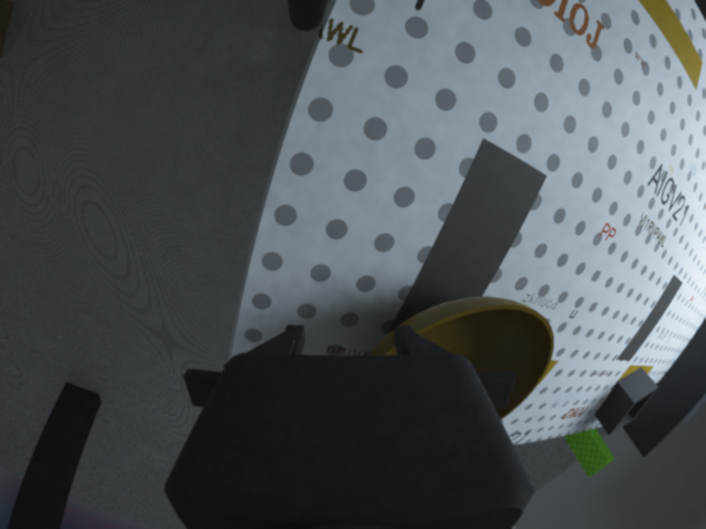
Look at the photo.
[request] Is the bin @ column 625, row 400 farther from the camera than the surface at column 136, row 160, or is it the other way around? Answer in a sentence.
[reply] For the bin @ column 625, row 400 versus the surface at column 136, row 160, the deeper object is the surface at column 136, row 160.
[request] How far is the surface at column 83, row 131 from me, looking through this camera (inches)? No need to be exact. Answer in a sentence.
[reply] Seen from the camera, the surface at column 83, row 131 lies at a depth of 29 inches.
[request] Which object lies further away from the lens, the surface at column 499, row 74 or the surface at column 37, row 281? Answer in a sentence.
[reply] Depth comparison of the surface at column 499, row 74 and the surface at column 37, row 281: the farther is the surface at column 37, row 281.
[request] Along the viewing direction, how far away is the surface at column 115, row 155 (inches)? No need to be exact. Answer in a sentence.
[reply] The depth of the surface at column 115, row 155 is 32 inches.
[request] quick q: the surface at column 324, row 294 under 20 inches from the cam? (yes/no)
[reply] yes
